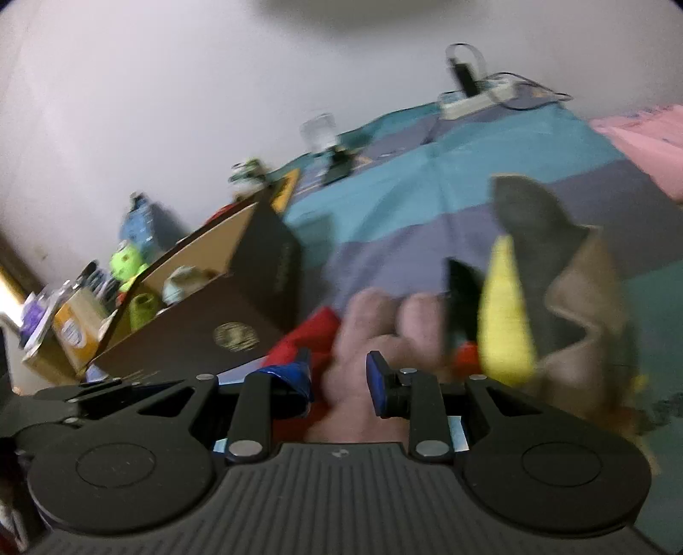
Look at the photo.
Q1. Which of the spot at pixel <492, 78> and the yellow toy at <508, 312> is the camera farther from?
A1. That would be the spot at pixel <492, 78>.

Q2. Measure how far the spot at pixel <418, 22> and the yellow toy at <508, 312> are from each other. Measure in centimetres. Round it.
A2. Close to 62 centimetres.

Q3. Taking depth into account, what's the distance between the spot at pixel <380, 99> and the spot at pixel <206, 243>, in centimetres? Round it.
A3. ~47 centimetres

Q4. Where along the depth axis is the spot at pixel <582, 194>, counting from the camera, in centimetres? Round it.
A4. Estimated at 24 centimetres.

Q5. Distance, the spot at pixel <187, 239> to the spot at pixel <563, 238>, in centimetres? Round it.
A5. The distance is about 49 centimetres.

